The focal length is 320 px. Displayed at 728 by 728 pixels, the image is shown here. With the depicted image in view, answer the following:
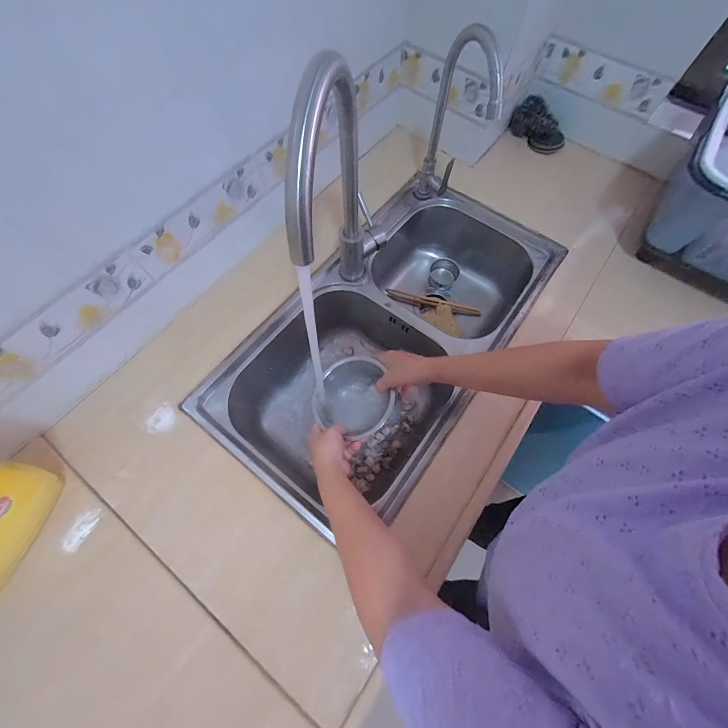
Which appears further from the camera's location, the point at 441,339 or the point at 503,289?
the point at 503,289

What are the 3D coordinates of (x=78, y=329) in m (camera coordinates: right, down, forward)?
(-0.405, -0.050, 0.452)

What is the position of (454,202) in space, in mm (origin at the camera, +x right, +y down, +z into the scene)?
(197, -352, 695)

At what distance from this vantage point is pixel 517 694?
0.599 ft

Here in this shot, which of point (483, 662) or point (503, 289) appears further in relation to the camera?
point (503, 289)

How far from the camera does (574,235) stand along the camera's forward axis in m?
0.825

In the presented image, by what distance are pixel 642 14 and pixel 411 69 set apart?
0.393 meters

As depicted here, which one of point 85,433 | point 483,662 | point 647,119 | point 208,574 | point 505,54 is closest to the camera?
point 483,662

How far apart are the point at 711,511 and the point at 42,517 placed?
669 mm

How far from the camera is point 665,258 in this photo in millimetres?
581

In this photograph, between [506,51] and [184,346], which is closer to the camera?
[184,346]

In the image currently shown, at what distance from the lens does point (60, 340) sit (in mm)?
434

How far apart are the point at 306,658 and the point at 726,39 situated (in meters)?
1.219

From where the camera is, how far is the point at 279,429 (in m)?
0.673

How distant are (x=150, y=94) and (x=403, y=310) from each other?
0.908 m

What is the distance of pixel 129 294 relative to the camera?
475 millimetres

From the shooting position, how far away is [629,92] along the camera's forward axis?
646 mm

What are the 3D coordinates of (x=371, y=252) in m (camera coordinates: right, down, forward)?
(0.015, -0.208, 0.594)

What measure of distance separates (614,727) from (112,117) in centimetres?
128.1

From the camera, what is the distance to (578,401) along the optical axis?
0.388 metres

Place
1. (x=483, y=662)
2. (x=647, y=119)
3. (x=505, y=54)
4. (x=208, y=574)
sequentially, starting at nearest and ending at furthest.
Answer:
1. (x=483, y=662)
2. (x=208, y=574)
3. (x=647, y=119)
4. (x=505, y=54)

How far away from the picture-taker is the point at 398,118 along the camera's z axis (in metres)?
0.748

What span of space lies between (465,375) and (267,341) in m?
0.345
